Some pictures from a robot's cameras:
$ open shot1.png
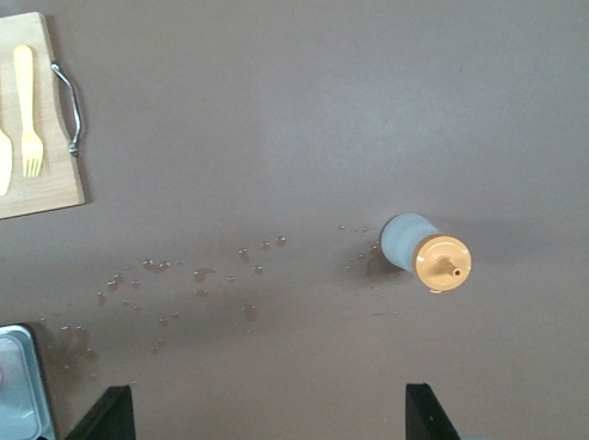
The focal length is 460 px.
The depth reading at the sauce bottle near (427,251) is 43.2 centimeters.
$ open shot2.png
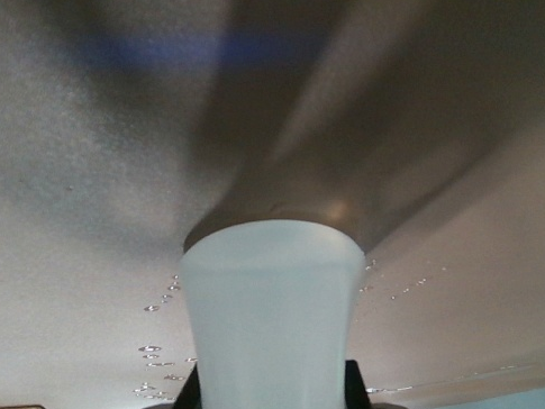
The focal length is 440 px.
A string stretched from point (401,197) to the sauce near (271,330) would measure 5.7 centimeters.
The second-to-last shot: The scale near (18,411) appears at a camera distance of 59.5 centimeters.
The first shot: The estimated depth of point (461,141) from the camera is 58.0 centimeters.
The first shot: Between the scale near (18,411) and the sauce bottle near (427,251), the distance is 55.3 centimeters.
